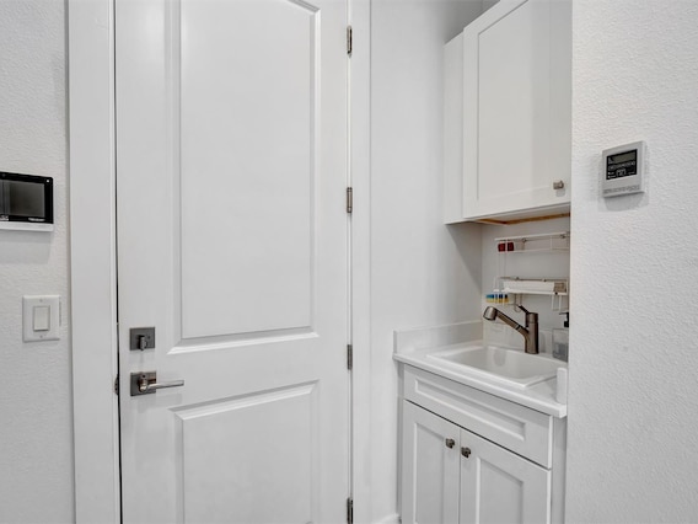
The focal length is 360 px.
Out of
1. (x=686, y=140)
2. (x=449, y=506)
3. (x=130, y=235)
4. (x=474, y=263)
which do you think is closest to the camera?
(x=686, y=140)

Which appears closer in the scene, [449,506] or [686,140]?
[686,140]

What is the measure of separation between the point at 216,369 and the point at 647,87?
1.45 meters

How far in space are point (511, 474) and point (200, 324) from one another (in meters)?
1.10

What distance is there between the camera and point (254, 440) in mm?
1280

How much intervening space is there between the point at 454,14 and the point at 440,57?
0.26 meters

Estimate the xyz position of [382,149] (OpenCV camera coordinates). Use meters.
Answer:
(0.14, -0.48, 1.58)

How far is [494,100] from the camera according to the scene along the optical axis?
1.53 m

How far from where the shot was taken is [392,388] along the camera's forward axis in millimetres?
1616

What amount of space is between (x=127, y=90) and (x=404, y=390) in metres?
1.50

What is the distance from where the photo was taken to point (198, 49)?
1159mm

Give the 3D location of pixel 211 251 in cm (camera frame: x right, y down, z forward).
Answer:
(-46, -3, 120)

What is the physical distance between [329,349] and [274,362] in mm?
236

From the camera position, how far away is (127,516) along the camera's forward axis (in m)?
1.06

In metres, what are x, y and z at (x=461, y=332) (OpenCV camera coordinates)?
(0.55, 0.35, 1.83)

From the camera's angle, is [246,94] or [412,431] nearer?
[246,94]

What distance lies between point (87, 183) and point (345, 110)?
3.13 feet

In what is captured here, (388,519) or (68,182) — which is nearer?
(68,182)

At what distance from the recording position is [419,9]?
5.50ft

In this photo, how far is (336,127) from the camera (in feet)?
4.77

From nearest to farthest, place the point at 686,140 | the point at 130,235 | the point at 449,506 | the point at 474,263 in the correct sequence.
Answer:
the point at 686,140
the point at 130,235
the point at 449,506
the point at 474,263

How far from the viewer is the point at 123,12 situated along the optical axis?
3.42 ft

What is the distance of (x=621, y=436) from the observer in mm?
968
